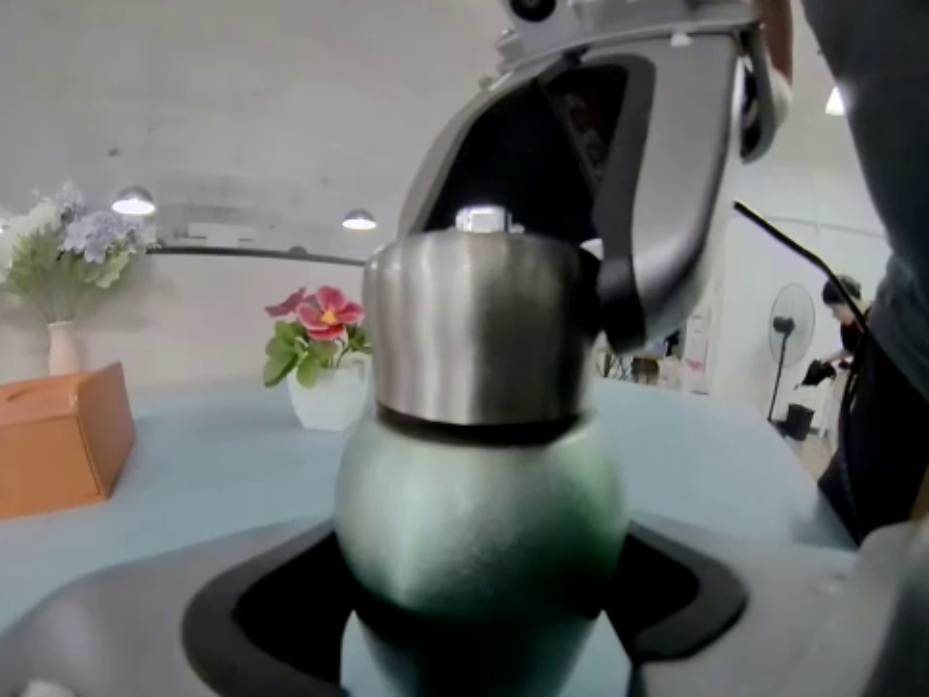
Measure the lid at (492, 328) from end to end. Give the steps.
Real size: about 5.9 cm
Edge pixels: (368, 328), (589, 328)
Size in the image = 589 - 368 = 221 px
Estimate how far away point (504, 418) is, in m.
0.07
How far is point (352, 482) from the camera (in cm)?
8.3
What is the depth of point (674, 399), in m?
0.48
